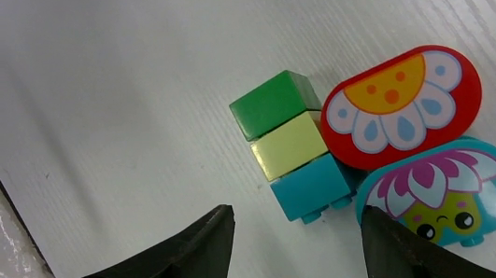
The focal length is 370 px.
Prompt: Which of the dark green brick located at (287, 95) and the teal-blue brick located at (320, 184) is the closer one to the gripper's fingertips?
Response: the teal-blue brick

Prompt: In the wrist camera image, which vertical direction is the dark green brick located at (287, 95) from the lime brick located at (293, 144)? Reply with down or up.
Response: up

